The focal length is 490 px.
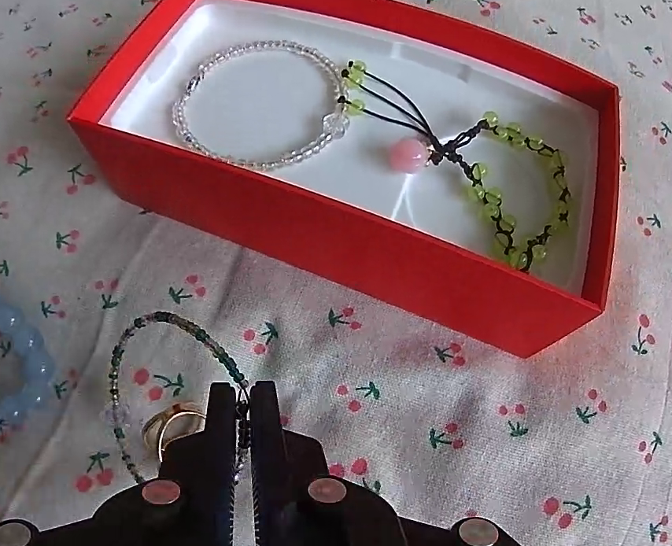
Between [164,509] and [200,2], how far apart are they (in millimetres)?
192

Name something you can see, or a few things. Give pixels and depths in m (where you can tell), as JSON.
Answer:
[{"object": "gold ring", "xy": [161, 421]}, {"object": "clear bead bracelet", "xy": [258, 112]}, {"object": "pale blue bead bracelet", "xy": [35, 344]}, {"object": "thin dark green bead bracelet", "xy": [179, 333]}, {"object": "red box", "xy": [320, 223], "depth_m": 0.139}]

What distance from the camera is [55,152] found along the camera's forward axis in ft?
0.629

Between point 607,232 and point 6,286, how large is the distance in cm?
22.3

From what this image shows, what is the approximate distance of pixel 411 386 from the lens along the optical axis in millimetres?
161

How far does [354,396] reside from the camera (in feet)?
0.530

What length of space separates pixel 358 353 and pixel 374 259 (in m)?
0.036

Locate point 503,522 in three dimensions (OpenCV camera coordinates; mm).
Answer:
(61, 84, 143)

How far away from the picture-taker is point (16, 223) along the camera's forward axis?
17.8 centimetres

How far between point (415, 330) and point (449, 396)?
0.026 m

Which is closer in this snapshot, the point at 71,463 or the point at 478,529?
the point at 478,529

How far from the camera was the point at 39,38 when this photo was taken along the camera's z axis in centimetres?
22.8

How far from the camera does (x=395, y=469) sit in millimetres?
153

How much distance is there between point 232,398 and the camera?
0.107m

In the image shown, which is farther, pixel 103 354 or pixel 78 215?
pixel 78 215

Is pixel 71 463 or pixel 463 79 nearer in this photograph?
pixel 71 463

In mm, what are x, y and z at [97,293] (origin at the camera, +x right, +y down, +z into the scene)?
(-91, 8, 170)

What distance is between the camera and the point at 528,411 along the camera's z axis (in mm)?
158
